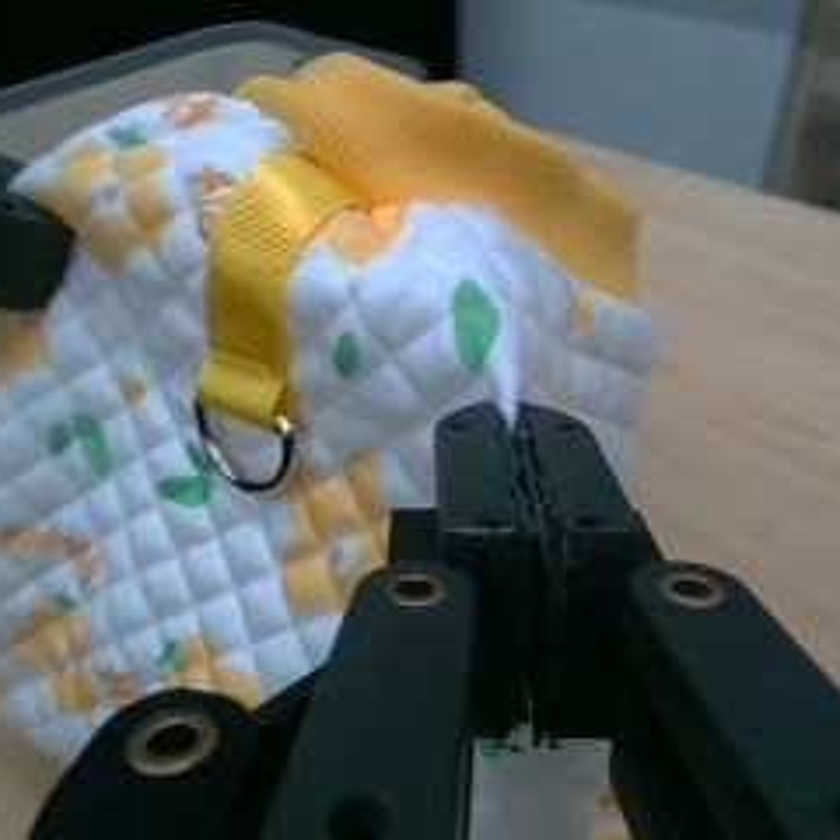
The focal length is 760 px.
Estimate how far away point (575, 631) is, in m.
0.078
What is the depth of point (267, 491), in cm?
15.1
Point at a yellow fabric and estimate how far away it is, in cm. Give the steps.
Location: (288, 197)
Edge pixels: (225, 411), (301, 160)
Span in the image = sqrt((301 - 225)**2 + (411 - 160)**2) = 262 px
Real span ~ 5.2 cm
Distance from the camera = focal length * real span / span in the image = 760 * 5.2 / 262 = 15.1 cm
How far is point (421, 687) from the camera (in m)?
0.057
